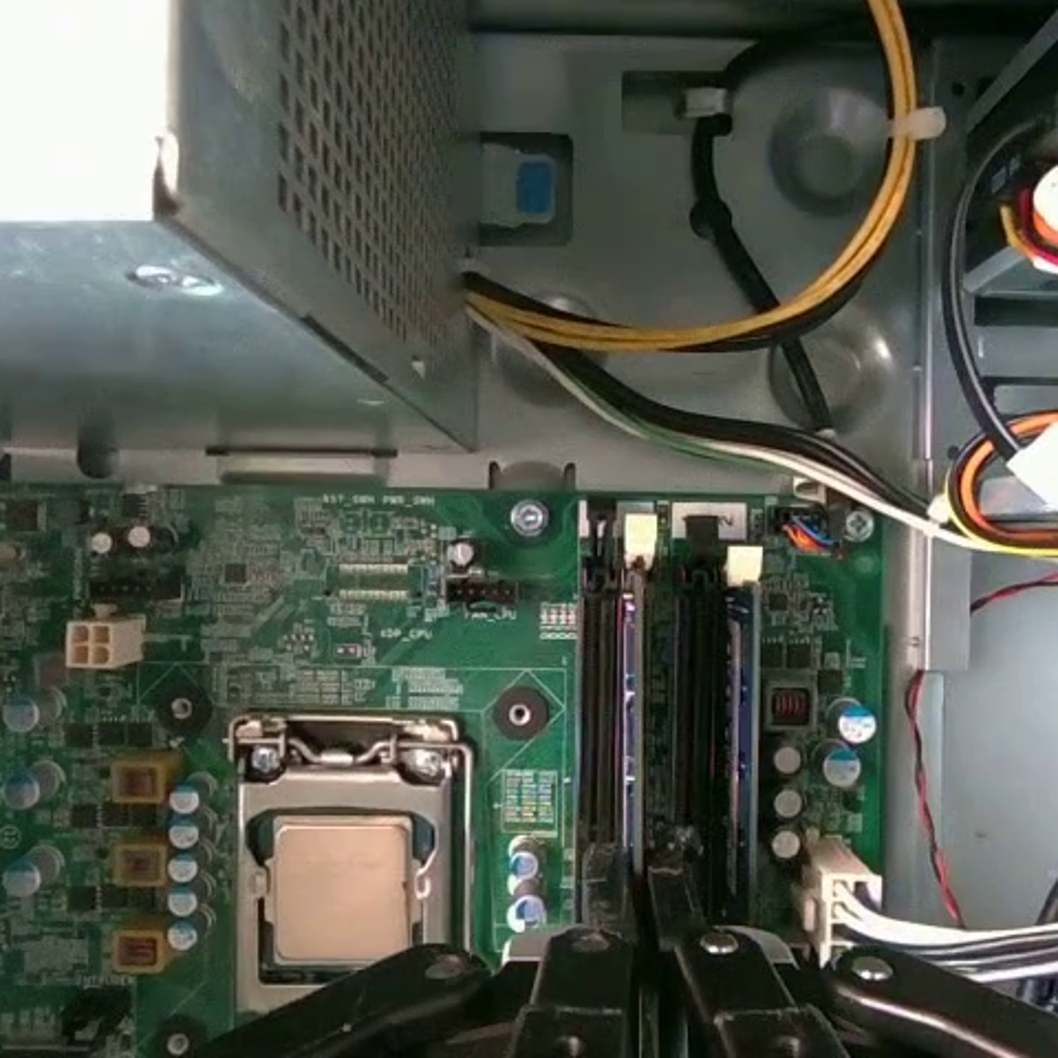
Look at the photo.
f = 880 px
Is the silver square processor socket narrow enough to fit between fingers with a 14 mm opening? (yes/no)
No
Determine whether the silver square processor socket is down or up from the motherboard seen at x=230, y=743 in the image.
Down
